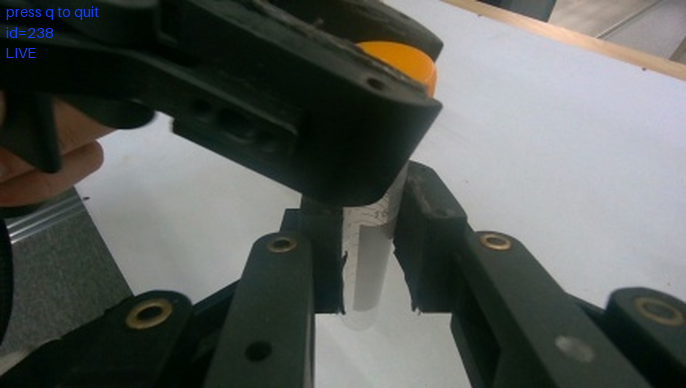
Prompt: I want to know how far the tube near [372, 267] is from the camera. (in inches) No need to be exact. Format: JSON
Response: {"estimate_in": 4}

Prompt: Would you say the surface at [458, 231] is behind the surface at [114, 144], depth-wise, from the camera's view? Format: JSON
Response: {"estimate": false}

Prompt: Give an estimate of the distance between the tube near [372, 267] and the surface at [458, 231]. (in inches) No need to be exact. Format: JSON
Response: {"estimate_in": 1}

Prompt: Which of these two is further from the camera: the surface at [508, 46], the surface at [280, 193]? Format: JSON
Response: {"estimate": "surface at [508, 46]"}

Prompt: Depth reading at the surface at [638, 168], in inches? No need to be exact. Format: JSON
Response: {"estimate_in": 10}

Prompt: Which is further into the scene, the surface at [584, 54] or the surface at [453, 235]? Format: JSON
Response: {"estimate": "surface at [584, 54]"}

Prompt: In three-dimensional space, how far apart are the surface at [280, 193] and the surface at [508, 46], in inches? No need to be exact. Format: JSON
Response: {"estimate_in": 13}

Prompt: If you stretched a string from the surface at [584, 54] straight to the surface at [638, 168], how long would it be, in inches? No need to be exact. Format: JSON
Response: {"estimate_in": 8}

